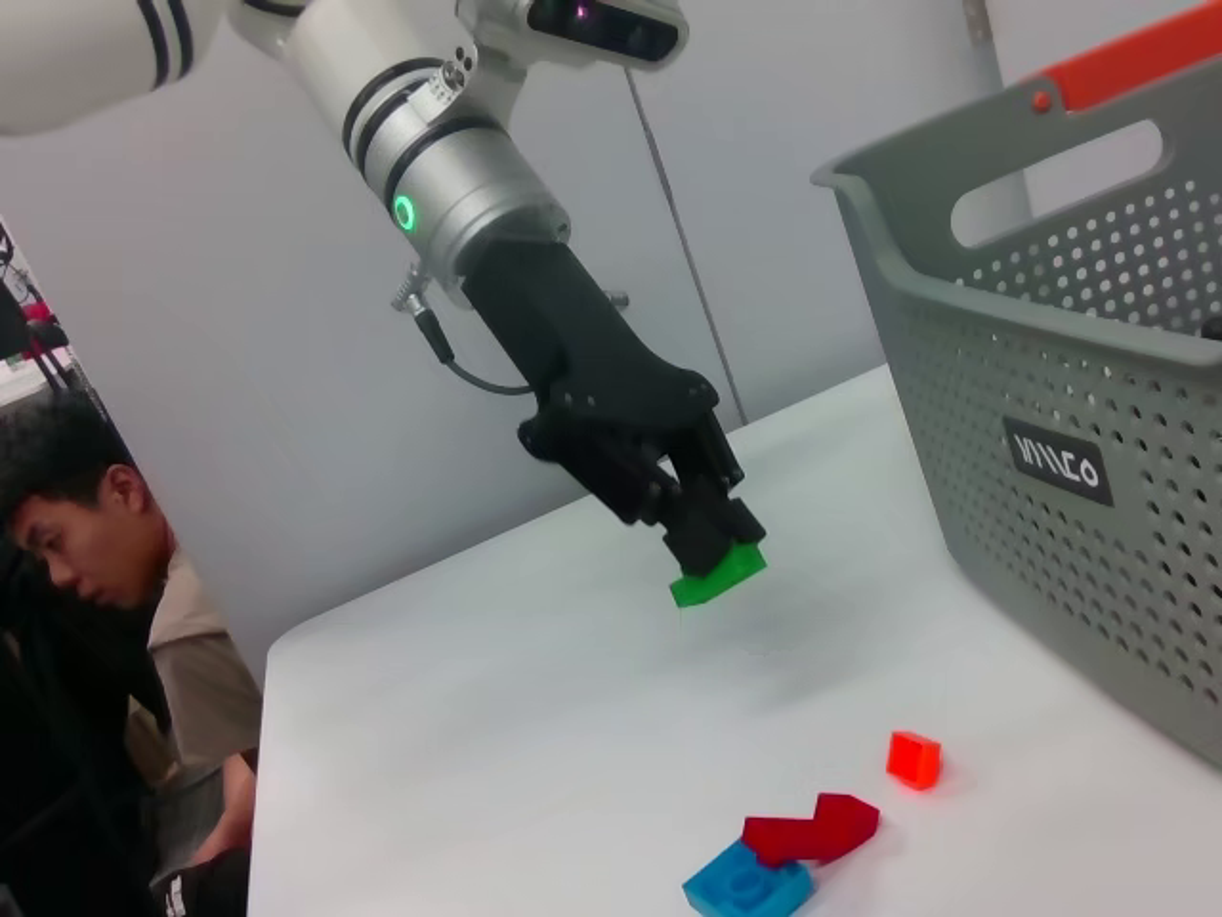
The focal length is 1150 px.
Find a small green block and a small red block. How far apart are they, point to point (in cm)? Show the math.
Small green block: pixel (745, 562), depth ~ 45.8 cm
Small red block: pixel (913, 763), depth ~ 42.3 cm
Offset in the image plane ~ 9.0 cm
Depth offset = 45.8 - 42.3 = 3.5 cm
Distance = sqrt(offset in the image plane**2 + depth offset**2) = sqrt(9.0**2 + 3.5**2) = 9.7 cm
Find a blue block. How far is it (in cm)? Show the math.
Pixel: (732, 887)
Edges: (690, 878), (812, 878)
Size in pixels = 812 - 690 = 122 px
True size ~ 4.3 cm
Depth = focal length * true size / size in pixels = 1150 * 4.3 / 122 = 40.5 cm
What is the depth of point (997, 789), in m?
0.412
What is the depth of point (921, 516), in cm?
61.3
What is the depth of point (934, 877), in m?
0.385
